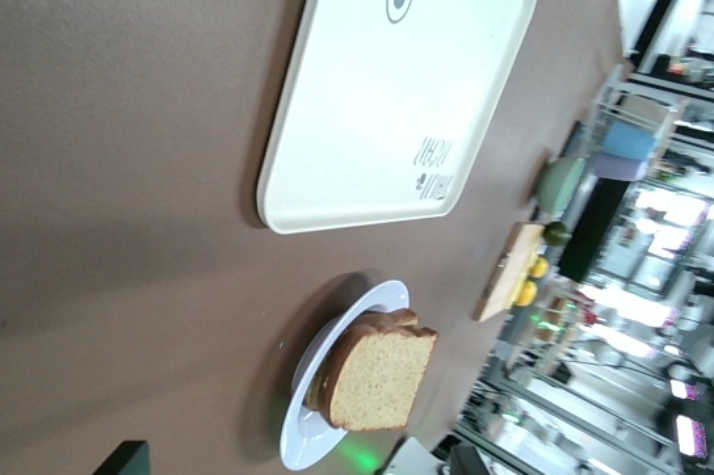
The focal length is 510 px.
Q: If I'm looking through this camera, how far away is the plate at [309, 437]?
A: approx. 52.1cm
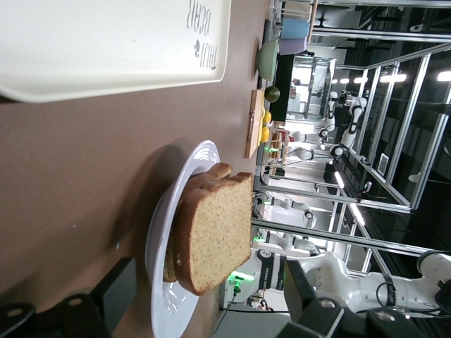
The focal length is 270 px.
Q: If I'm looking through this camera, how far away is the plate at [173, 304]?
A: approx. 28.8cm
